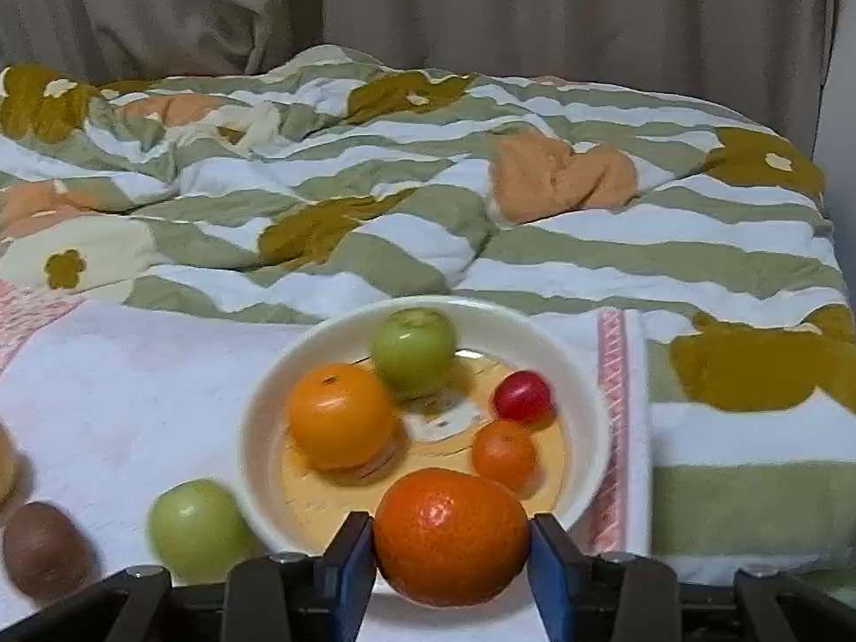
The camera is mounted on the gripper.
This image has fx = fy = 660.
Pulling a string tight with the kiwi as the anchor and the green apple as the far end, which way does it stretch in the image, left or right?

right

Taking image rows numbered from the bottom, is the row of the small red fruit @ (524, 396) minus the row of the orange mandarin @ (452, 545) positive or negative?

positive

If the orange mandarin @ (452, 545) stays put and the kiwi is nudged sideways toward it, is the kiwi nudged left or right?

right

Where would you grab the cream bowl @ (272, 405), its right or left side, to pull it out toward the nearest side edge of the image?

left

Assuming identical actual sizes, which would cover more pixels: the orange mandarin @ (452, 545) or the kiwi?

the orange mandarin

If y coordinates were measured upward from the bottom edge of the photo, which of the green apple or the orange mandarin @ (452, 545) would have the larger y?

the green apple

